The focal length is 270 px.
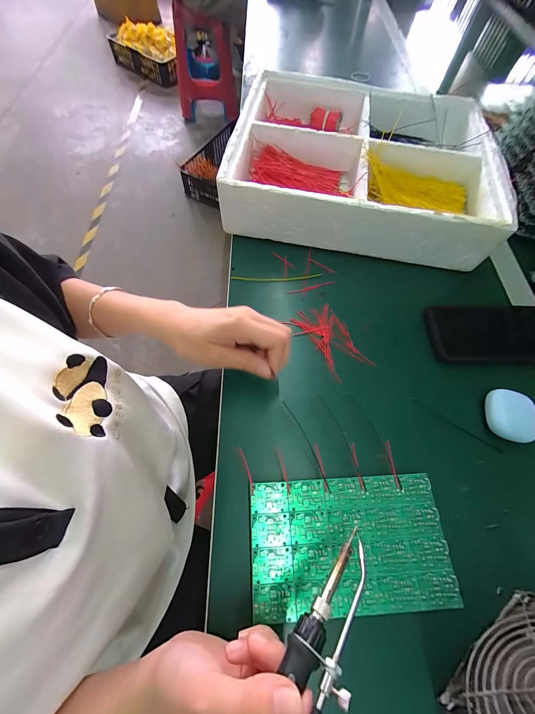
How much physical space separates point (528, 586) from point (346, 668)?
17.9 centimetres

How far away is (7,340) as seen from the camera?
0.173 m

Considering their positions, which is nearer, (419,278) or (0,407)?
(0,407)

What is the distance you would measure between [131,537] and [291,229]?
1.314ft

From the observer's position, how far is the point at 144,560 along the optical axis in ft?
0.870

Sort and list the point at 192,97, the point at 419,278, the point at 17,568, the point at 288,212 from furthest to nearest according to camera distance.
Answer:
1. the point at 192,97
2. the point at 419,278
3. the point at 288,212
4. the point at 17,568

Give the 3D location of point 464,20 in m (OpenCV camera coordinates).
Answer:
(0.897, -1.532, 1.217)

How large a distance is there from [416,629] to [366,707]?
0.070 m

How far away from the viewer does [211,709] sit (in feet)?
0.475

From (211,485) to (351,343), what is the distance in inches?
24.19

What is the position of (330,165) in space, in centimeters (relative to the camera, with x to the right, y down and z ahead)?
(10.3, -31.5, 44.0)

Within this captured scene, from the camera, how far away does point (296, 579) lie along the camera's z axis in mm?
227

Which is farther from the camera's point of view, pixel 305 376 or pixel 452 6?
pixel 452 6

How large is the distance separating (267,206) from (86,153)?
2.247 meters

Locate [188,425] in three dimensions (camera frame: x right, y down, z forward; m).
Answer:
(-0.134, 0.116, 0.453)

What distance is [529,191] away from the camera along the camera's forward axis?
43.1 cm

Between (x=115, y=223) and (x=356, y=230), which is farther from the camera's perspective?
(x=115, y=223)

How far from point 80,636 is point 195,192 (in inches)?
74.10

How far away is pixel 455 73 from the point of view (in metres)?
1.131

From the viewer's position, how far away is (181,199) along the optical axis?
167.2cm

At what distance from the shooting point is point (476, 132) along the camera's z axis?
41.1 centimetres

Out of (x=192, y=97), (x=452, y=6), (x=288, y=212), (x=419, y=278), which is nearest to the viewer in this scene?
(x=288, y=212)

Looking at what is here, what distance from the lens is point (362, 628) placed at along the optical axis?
244 mm
